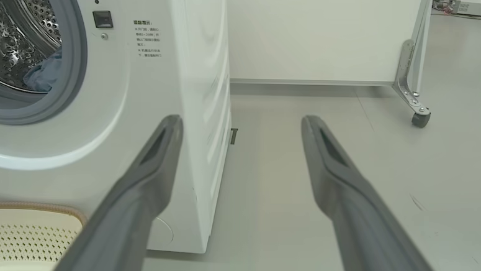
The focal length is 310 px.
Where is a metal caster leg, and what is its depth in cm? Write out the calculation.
Pixel: (402, 89)
Edges: (400, 52), (417, 127)
Apparent span = √((417 - 400)² + (127 - 52)²) = 77 px
Real span ≈ 24.0 cm
Depth = focal length · real span / apparent span = 310 · 24.0 / 77 = 96.6 cm
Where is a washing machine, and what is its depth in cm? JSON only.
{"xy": [30, 26], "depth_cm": 63.5}
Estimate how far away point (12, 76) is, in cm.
54.4
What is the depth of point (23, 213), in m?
0.51
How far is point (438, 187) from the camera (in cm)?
69.3
